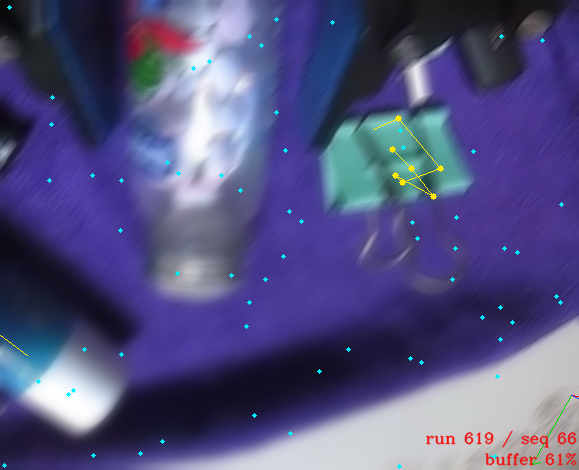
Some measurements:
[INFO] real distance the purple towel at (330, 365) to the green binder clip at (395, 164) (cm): 7.5
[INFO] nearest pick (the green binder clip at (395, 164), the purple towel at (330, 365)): green binder clip
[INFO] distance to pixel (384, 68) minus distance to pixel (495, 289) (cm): -6.9
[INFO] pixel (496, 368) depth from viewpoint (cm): 21.1
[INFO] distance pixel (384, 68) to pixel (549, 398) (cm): 25.4
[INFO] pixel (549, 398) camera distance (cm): 24.0
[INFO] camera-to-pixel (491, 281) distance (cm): 15.7
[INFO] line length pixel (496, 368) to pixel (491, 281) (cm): 8.1
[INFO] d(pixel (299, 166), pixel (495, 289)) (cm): 8.8
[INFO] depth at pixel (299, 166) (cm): 13.6
